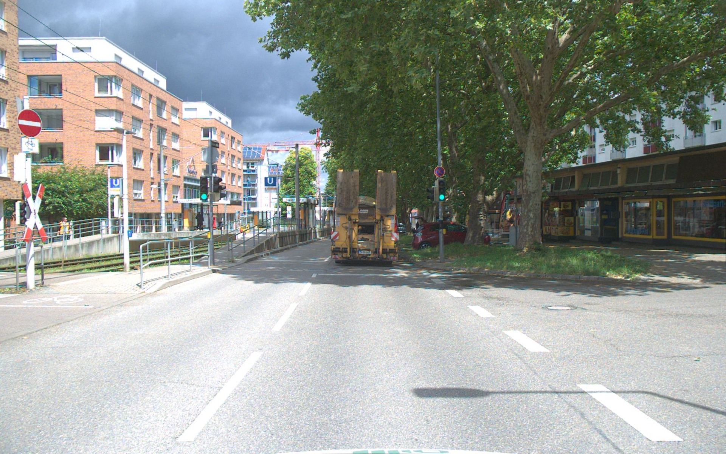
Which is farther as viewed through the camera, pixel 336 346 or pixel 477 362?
pixel 336 346

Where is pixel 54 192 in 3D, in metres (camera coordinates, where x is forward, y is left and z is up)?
(40.22, 20.70, 1.91)

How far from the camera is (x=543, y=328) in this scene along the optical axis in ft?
30.0

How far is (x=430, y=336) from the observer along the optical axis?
8459 mm

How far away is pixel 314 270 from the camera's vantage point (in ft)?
67.6

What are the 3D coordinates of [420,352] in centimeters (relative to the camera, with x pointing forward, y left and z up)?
(743, -63, -150)

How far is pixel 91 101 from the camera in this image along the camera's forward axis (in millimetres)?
52485

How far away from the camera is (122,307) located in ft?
36.6

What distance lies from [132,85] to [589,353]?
55704 mm

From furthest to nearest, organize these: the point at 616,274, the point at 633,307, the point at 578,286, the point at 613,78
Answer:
the point at 613,78 > the point at 616,274 > the point at 578,286 > the point at 633,307

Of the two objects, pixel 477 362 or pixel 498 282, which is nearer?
pixel 477 362

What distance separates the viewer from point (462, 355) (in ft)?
23.7

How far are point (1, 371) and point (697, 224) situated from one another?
25782mm

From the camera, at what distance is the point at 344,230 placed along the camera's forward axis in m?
22.6

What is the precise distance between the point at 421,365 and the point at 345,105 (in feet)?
71.1

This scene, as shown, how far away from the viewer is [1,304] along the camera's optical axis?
37.1ft

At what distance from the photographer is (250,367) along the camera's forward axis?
6725 mm

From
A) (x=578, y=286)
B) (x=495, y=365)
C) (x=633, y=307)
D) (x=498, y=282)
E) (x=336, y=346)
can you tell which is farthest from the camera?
(x=498, y=282)

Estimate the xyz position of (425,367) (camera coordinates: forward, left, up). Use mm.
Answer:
(6586, -614, -1485)

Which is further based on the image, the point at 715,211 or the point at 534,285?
the point at 715,211

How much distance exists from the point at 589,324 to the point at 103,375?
6928 mm

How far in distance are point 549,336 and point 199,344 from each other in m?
4.70

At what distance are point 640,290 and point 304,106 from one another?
32618 millimetres
